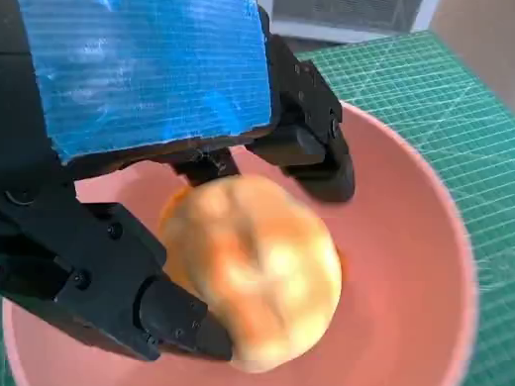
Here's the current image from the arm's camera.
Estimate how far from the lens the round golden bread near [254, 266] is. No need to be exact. 13 centimetres
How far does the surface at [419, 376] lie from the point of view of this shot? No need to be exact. 16 centimetres
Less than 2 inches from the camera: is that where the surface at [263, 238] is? no
